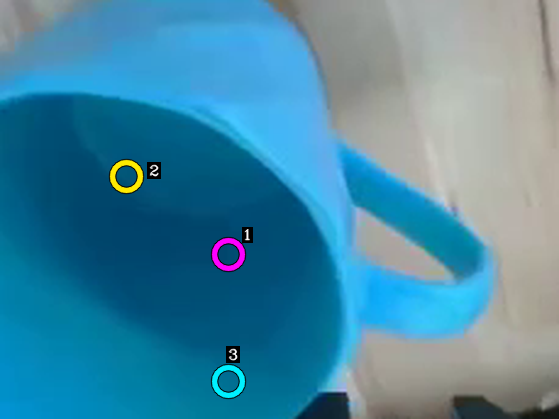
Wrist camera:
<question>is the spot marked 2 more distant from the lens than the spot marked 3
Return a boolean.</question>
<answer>true</answer>
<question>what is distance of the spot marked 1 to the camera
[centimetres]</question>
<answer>roughly 21.7 centimetres</answer>
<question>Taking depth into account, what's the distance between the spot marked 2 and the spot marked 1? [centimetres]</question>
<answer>roughly 3.9 centimetres</answer>
